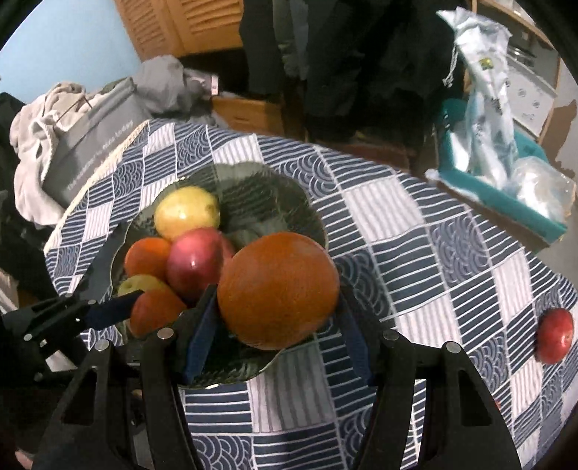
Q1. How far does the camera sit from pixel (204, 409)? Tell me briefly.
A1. Approximately 15.9 cm.

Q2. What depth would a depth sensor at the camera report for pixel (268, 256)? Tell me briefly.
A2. Close to 9.5 cm.

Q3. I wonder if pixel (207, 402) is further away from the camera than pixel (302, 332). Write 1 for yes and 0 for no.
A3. 1

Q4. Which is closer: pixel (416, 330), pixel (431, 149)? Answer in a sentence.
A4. Pixel (416, 330) is nearer the lens.

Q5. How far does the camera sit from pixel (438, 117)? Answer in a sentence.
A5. The camera is 36.2 cm from pixel (438, 117).

